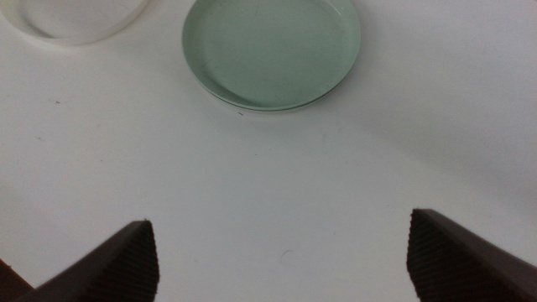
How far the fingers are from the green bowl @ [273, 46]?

0.329 m

